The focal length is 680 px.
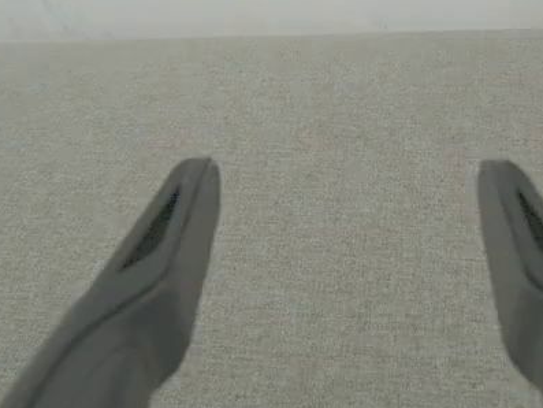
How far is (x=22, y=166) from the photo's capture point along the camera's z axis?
17.96 inches

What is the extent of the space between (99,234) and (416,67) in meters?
0.244

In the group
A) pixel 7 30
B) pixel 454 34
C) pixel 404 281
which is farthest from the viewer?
pixel 7 30

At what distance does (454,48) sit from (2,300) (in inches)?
13.50

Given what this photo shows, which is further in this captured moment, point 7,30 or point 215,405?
point 7,30

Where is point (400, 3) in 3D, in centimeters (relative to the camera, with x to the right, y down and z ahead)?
(13.2, -20.6, 67.1)

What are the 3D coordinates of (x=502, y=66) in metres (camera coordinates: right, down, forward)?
(0.166, -0.097, 0.464)

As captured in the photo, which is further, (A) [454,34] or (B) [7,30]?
(B) [7,30]

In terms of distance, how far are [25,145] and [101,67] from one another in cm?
11.0

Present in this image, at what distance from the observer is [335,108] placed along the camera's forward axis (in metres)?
0.449

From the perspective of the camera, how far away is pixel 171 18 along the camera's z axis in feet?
2.477

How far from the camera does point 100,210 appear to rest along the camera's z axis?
0.409 metres

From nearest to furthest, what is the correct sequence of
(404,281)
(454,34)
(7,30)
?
(404,281), (454,34), (7,30)

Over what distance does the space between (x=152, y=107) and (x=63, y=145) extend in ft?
0.209

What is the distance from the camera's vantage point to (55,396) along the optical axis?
75 mm

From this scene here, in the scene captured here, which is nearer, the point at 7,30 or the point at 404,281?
the point at 404,281

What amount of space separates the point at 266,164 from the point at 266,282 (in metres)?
0.090

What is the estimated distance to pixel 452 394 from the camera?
11.43 inches

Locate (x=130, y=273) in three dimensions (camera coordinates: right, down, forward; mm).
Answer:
(-18, 8, 91)

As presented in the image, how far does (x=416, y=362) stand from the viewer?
11.93 inches

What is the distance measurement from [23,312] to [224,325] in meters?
0.105

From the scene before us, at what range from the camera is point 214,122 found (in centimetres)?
45.7

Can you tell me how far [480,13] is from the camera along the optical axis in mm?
655
